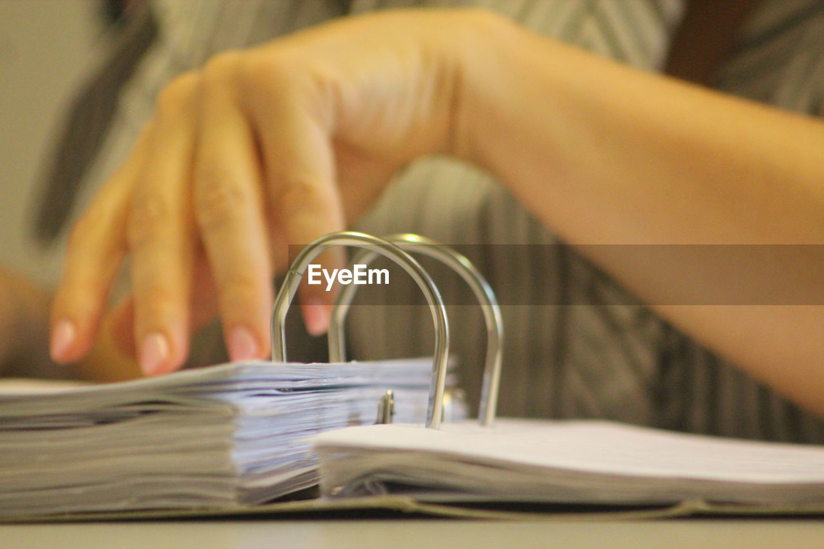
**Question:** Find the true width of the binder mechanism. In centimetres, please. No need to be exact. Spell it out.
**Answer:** Six centimetres

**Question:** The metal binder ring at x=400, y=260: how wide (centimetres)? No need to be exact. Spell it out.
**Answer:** Five centimetres

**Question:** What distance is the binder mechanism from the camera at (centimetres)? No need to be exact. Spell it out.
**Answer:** Twenty-one centimetres

